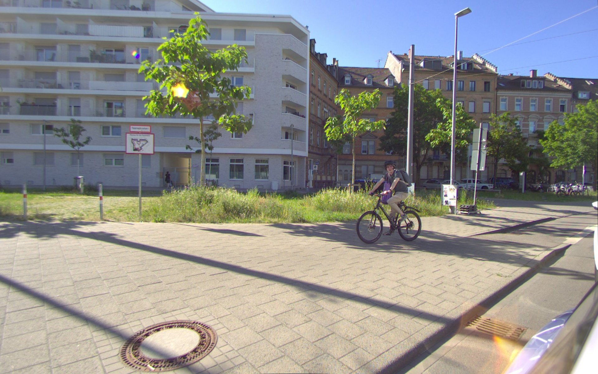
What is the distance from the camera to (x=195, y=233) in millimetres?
6988

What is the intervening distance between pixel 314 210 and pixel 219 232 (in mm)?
4881

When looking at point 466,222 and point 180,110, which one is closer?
point 180,110

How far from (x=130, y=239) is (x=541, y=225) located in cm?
1322

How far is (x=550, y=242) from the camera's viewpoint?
7.84m

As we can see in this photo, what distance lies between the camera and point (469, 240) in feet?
24.7

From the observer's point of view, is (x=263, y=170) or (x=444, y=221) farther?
(x=263, y=170)

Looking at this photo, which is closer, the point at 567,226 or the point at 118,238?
the point at 118,238

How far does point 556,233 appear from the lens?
964 cm

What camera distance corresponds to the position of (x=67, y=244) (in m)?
5.66

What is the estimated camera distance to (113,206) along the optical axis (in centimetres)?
1177

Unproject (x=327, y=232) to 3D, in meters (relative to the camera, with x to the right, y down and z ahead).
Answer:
(0.81, 1.18, 7.72)

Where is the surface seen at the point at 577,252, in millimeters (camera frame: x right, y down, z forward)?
(6357, 1489, 6962)

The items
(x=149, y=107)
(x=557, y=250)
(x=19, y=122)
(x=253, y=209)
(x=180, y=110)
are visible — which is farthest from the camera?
(x=19, y=122)

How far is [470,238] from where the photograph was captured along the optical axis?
7.78 m

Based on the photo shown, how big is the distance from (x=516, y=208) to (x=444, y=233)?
36.8 ft

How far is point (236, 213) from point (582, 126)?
42045mm

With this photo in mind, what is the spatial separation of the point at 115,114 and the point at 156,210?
28.8 metres

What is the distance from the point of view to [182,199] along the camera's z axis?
1097 centimetres

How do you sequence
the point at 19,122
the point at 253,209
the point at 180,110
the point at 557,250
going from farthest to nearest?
1. the point at 19,122
2. the point at 253,209
3. the point at 180,110
4. the point at 557,250

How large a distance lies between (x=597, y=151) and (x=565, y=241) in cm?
3606

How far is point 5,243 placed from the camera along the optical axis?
18.1 feet

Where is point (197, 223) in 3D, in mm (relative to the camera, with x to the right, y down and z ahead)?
(-2569, 1031, 8181)
